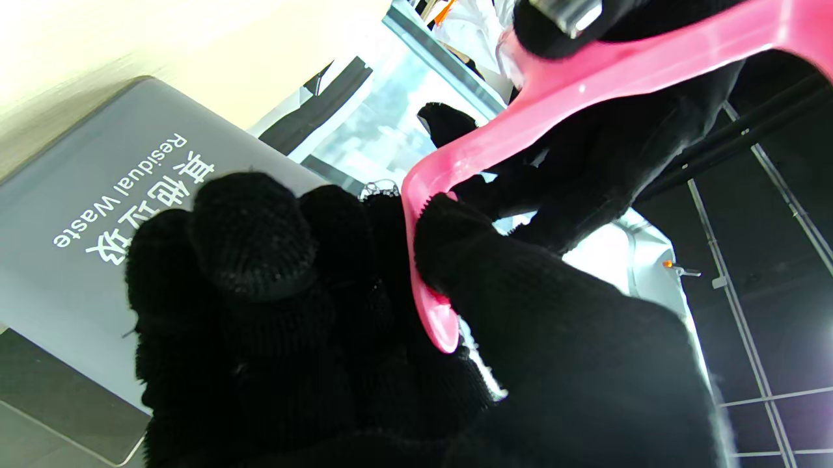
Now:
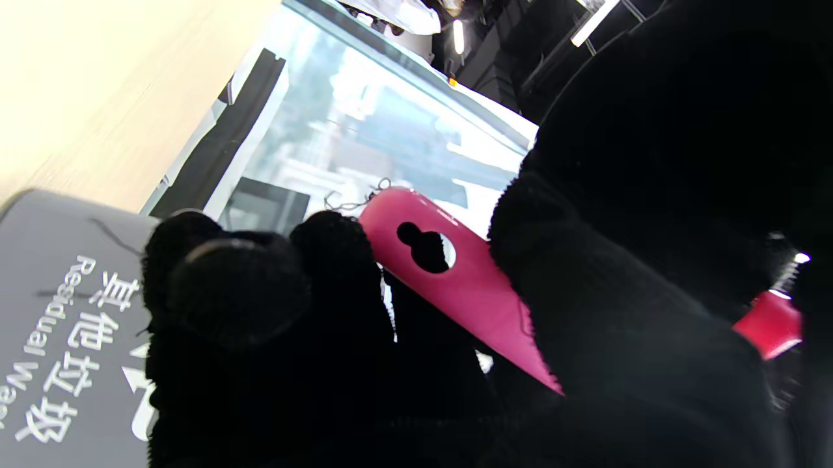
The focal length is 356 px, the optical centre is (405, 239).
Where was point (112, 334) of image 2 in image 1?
[183, 198]
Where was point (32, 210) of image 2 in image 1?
[146, 93]
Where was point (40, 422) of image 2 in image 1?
[107, 245]
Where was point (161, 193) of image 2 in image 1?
hidden
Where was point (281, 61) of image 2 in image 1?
[368, 70]
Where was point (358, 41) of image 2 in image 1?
[441, 67]
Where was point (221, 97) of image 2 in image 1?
[309, 87]
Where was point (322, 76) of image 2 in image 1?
[402, 90]
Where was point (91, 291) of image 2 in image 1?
[177, 161]
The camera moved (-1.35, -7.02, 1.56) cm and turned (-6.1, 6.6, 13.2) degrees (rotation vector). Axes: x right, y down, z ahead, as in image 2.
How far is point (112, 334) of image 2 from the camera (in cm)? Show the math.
Match in image 1: (183, 198)
Lens distortion: small
Corrected for the turn = (183, 198) rotated by (6.1, -6.6, -13.2) degrees = (110, 216)
Parallax in y = 216 - 334 = -118 px
Pixels from centre = 216 - 239 = -23 px
Depth = (focal length * move down - pixels from centre * move ahead) / parallax = (356 * (-7.02) - (-23) * 1.56) / (-118) = (-2499.12 - (-35.88)) / (-118) = -2463.24 / (-118) = 20.9 cm
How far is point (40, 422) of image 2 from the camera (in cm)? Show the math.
Match in image 1: (107, 245)
Lens distortion: too large to triangulate
Depth ~ 18.3 cm
